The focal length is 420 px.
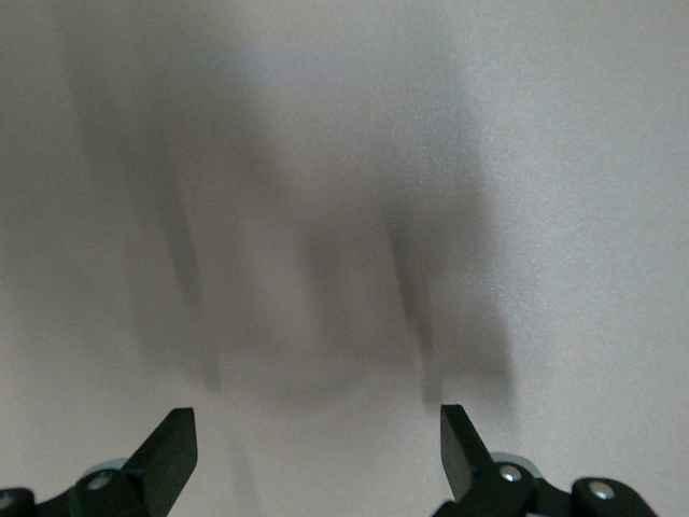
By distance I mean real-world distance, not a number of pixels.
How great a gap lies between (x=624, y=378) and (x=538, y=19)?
0.434 ft

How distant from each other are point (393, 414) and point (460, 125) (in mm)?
115

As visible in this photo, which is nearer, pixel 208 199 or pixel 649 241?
pixel 649 241

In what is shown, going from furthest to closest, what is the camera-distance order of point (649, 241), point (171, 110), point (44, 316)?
point (44, 316)
point (171, 110)
point (649, 241)

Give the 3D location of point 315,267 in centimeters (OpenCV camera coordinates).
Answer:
(-1.2, 0.3, 16.7)

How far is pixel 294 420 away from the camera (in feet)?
0.581

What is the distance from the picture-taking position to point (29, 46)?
174mm

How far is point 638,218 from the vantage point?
145 millimetres

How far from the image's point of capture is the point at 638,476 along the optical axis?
157 millimetres

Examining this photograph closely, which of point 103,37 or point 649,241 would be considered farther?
point 103,37

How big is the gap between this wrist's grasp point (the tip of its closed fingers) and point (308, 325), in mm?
34

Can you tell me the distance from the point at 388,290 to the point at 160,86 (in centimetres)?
12.3

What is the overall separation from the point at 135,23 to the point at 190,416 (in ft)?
0.506

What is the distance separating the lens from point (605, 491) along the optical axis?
9.3cm

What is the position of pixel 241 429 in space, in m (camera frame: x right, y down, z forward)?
(-0.046, 0.074, 0.182)

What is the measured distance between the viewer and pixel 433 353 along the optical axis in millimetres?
164

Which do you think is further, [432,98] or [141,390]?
[141,390]

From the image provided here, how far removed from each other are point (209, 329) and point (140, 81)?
0.106 metres

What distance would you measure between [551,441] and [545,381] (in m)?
0.024

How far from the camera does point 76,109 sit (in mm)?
175

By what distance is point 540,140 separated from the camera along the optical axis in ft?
0.483

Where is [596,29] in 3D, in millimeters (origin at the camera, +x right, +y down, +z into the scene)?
(85, -78, 140)

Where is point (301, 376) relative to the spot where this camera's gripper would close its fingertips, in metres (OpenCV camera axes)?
(-0.008, -0.011, 0.010)

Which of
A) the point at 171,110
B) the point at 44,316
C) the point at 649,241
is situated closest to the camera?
the point at 649,241

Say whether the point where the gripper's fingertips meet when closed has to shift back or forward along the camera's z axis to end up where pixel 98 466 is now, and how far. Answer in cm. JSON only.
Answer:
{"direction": "forward", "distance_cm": 3.4}

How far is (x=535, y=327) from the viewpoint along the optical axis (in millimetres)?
156

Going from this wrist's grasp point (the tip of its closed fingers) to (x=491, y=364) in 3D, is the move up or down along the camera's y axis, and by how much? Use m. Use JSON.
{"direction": "up", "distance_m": 0.019}
